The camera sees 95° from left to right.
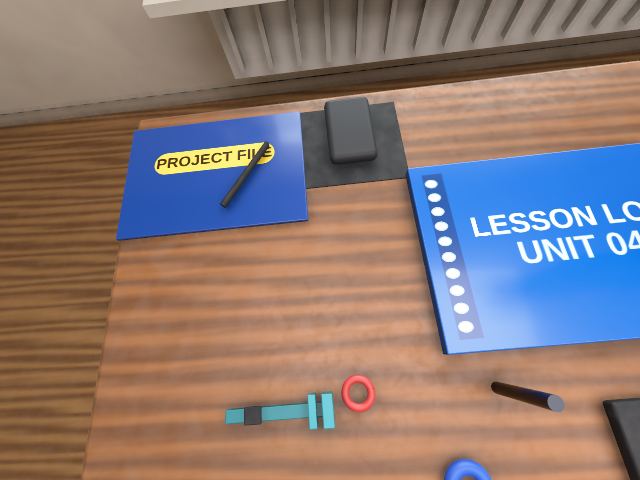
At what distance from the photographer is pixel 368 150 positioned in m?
0.659

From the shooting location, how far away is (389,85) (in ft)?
5.634

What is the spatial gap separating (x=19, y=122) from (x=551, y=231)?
2696mm

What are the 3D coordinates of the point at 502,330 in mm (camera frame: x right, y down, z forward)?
(319, 158, 515)

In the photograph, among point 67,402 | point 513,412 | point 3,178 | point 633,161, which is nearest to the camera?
point 513,412

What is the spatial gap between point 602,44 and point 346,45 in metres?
1.500

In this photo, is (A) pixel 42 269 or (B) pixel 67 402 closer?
(B) pixel 67 402

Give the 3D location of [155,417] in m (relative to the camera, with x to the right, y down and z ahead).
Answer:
(-0.298, 0.321, 0.532)

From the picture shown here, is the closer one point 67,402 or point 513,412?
point 513,412

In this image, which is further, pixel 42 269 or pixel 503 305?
pixel 42 269

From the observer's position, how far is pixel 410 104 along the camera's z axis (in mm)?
732

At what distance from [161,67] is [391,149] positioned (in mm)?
1501

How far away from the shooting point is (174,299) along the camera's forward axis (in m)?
0.604

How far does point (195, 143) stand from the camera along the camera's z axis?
725mm

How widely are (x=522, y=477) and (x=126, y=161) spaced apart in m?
2.027

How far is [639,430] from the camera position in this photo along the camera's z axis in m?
0.456

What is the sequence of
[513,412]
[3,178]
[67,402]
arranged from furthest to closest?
[3,178] → [67,402] → [513,412]

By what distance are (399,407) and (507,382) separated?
0.193 m

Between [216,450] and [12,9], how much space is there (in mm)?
1908

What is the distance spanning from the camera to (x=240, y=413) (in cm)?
51.2

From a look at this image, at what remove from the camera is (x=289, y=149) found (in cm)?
69.9

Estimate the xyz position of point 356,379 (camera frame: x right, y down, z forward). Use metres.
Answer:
(0.064, 0.246, 0.518)

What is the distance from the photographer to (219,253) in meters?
0.632
